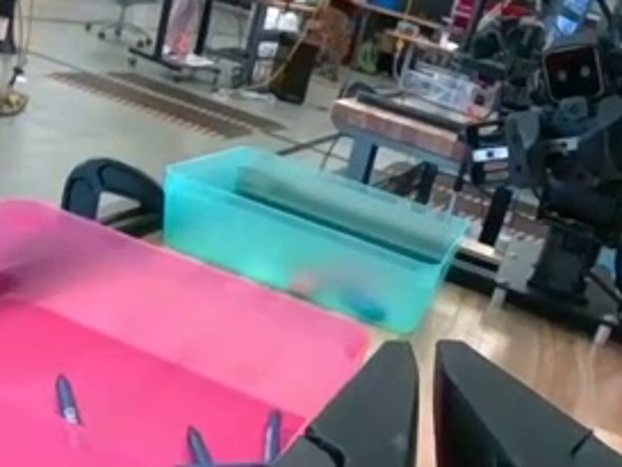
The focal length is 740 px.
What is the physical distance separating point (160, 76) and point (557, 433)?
5.679m

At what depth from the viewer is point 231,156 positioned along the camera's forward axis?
769mm

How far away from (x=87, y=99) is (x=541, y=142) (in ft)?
15.037

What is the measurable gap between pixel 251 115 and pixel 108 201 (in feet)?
14.146

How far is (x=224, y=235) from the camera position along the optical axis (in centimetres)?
65.0

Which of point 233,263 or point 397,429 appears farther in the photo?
point 233,263

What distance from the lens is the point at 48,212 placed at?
49.2cm

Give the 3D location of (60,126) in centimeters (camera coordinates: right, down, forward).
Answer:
(-136.8, -58.5, 418.0)

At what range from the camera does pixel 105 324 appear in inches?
19.57

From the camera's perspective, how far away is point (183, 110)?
497.2 cm

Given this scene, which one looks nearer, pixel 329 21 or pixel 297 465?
pixel 297 465

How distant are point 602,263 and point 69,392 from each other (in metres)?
0.548

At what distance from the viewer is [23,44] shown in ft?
16.406

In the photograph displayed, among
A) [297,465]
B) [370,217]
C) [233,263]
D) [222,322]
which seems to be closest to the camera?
[297,465]

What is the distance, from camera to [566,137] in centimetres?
62.2

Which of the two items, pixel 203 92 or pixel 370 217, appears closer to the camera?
pixel 370 217

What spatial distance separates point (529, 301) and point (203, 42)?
487.1 centimetres

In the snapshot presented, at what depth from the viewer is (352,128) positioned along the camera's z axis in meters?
1.923

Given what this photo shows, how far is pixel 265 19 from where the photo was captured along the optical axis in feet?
16.587

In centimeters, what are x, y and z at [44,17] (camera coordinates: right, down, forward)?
(-190.6, -155.3, 549.0)

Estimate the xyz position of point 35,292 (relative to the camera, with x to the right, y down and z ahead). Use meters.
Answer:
(-0.184, 0.040, 0.510)

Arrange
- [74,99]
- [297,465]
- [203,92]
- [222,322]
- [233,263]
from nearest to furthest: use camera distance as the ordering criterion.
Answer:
[297,465] → [222,322] → [233,263] → [74,99] → [203,92]

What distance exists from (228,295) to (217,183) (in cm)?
30.2
